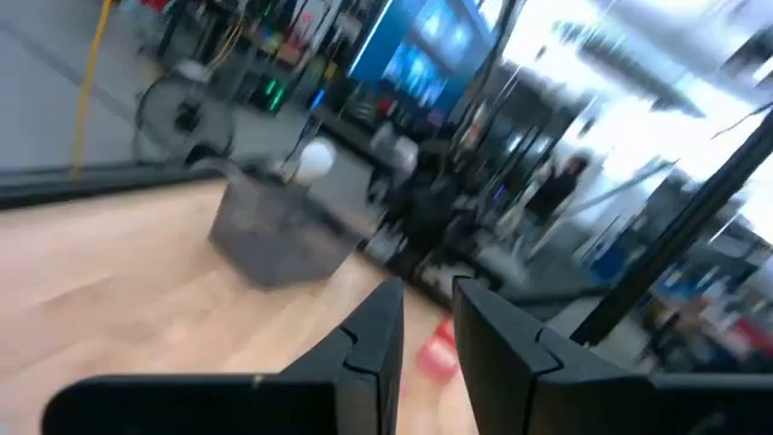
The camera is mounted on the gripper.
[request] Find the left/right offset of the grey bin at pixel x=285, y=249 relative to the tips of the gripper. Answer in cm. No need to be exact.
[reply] left by 13
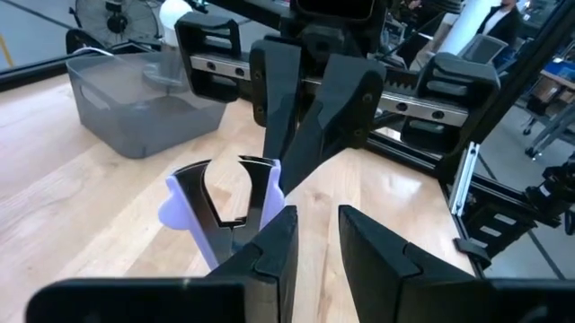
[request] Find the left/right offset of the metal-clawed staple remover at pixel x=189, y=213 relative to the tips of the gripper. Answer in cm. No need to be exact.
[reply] left by 5
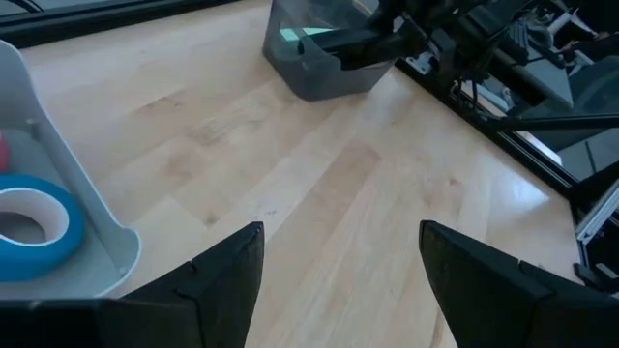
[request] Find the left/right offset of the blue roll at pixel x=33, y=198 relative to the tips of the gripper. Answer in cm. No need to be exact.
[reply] left by 19
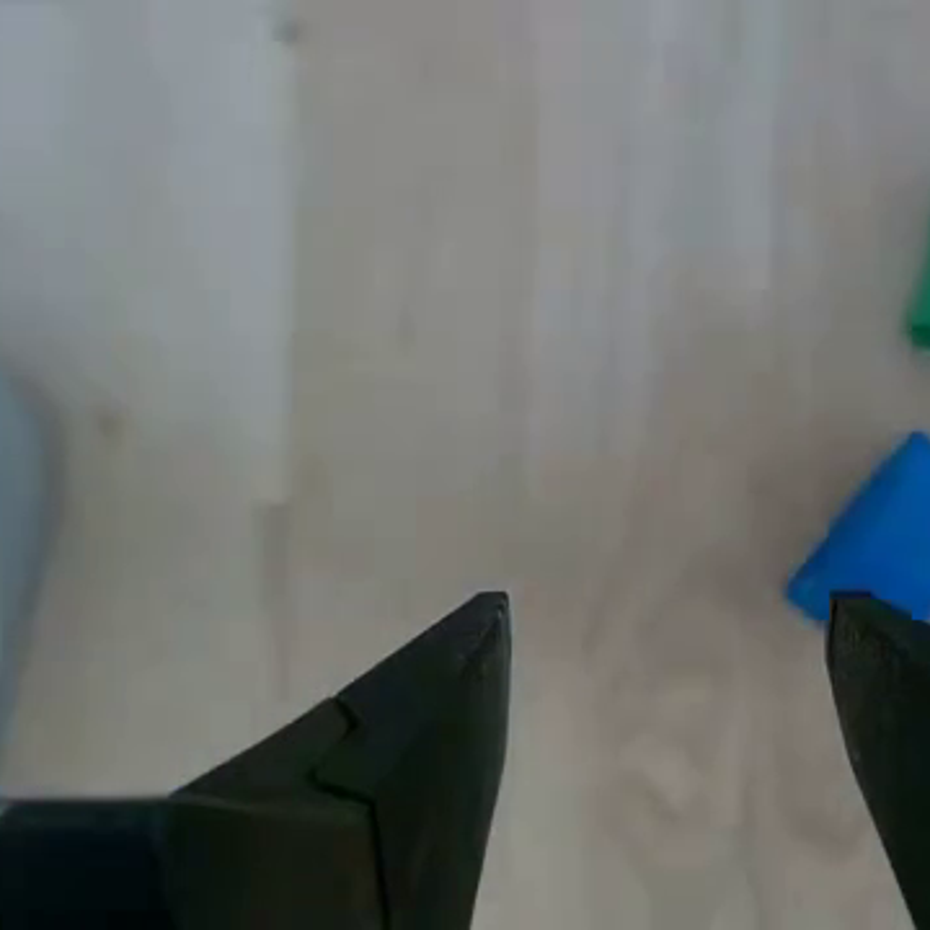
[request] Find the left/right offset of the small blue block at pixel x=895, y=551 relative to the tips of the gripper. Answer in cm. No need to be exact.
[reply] right by 4
